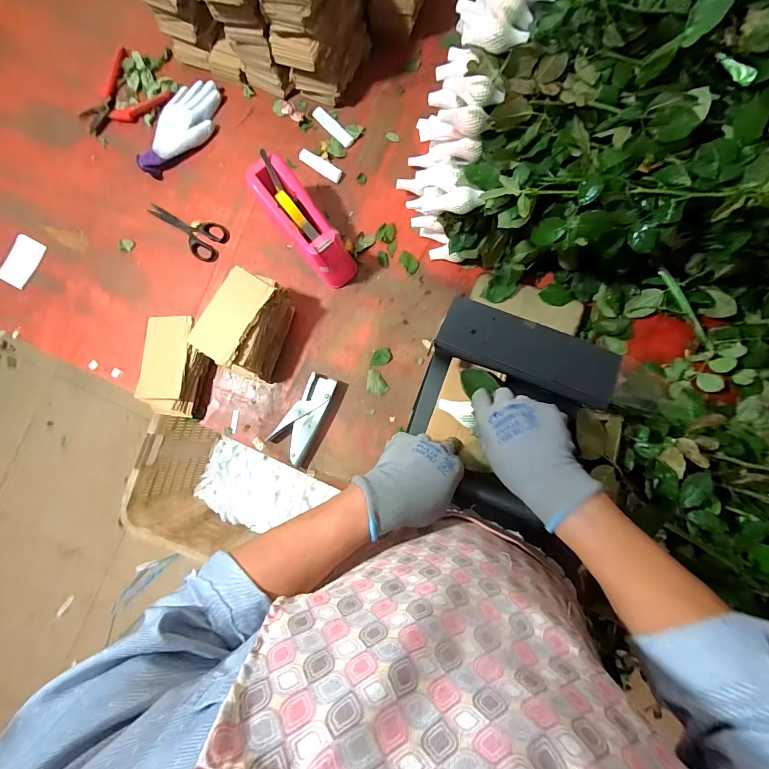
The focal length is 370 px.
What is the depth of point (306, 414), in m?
0.610
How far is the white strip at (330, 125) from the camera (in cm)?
67.2
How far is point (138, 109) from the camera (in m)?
0.712
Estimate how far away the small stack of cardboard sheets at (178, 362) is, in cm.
63.7
